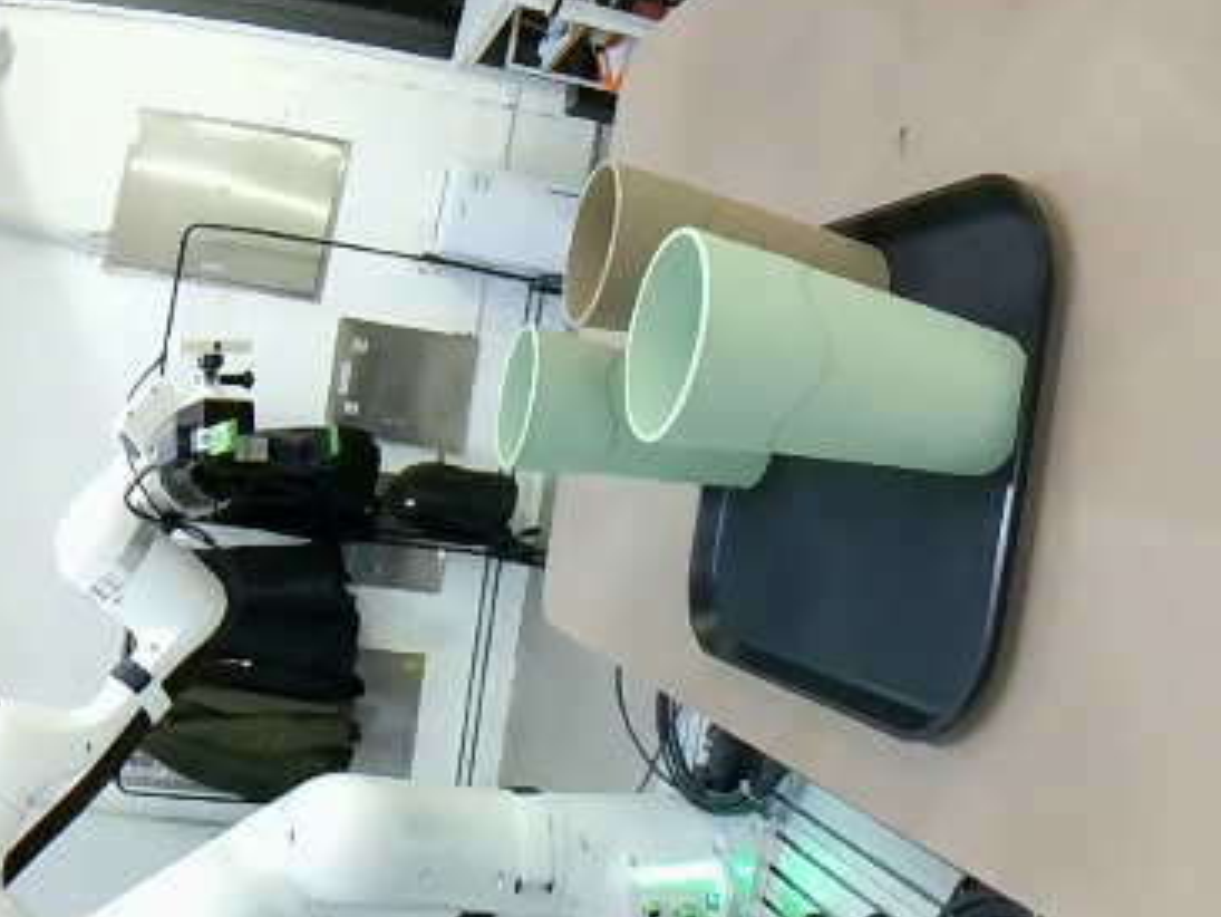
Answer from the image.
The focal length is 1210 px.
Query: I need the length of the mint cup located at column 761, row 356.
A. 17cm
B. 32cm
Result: A
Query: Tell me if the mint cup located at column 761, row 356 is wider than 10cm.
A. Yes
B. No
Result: B
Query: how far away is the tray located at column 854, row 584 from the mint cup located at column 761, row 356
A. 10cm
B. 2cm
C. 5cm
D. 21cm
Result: D
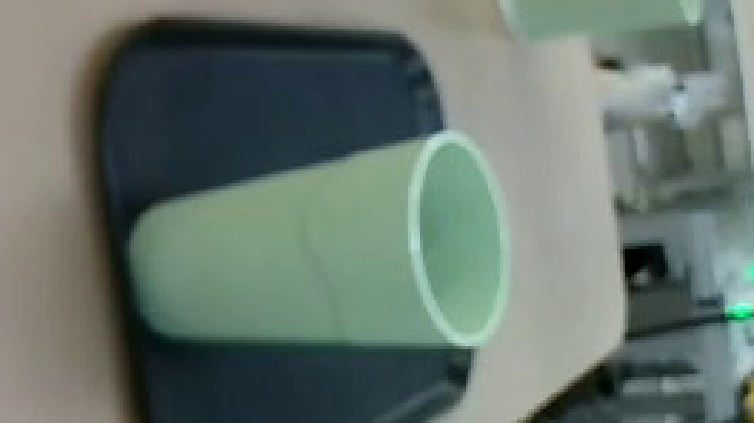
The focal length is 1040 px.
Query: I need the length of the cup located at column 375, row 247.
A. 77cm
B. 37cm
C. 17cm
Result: C
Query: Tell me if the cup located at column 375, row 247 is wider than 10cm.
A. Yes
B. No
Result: B
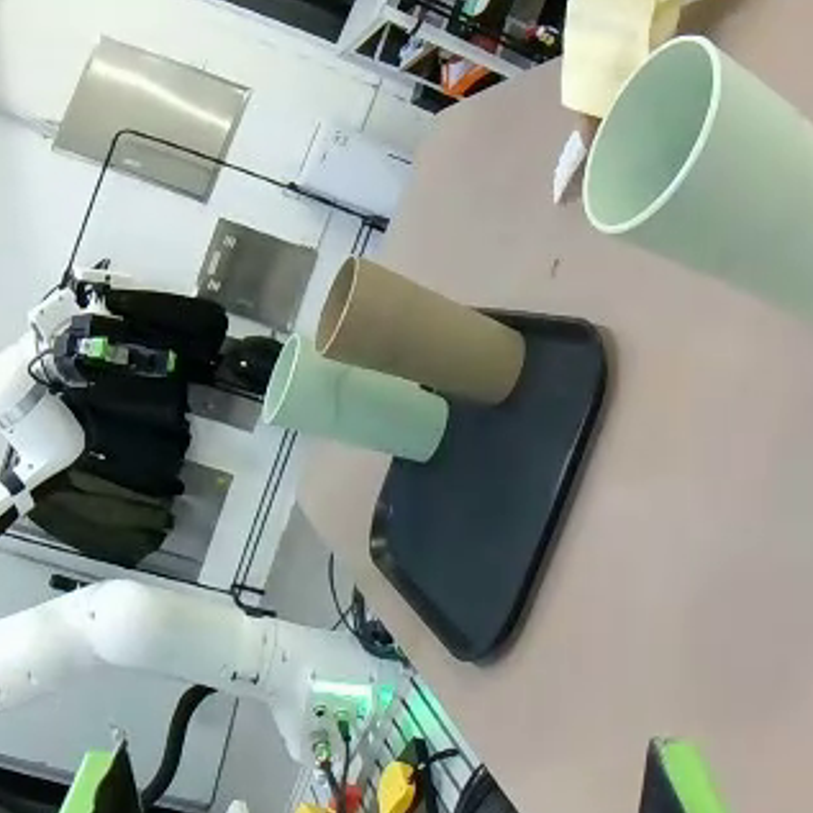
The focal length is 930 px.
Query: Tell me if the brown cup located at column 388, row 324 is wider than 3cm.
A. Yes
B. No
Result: A
